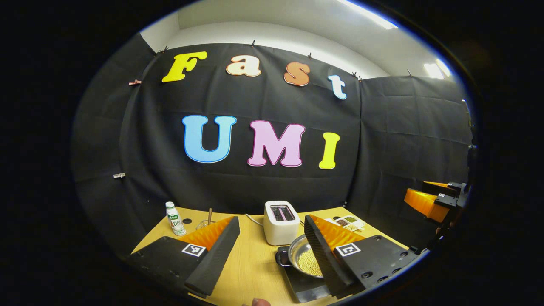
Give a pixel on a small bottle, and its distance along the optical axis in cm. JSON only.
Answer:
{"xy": [175, 219], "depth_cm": 40.4}

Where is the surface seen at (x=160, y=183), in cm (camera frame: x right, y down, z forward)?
(-74.4, 20.7, 67.3)

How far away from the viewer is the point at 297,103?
86.9 centimetres

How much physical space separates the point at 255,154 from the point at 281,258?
657 millimetres

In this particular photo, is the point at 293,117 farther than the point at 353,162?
No

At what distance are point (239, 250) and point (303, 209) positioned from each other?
0.647m

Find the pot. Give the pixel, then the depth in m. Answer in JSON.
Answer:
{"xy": [304, 257], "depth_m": 0.336}

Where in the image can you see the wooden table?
[250,263]

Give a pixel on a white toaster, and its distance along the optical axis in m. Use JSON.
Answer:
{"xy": [281, 223], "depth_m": 0.438}

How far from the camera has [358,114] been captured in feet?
3.288

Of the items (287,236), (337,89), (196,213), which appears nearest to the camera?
(287,236)

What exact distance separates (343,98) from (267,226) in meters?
1.187

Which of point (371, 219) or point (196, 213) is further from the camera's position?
point (371, 219)

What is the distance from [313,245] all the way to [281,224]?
0.393 metres

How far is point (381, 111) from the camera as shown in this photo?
846 millimetres

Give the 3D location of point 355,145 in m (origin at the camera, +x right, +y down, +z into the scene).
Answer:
(0.738, -0.110, 1.015)

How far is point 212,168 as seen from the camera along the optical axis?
77.4 centimetres

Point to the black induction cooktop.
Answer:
(304,284)

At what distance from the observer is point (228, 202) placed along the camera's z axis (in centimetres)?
81.4

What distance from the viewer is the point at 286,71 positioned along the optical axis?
826 millimetres

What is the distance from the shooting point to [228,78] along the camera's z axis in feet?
2.420

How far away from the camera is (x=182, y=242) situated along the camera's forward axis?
0.213ft
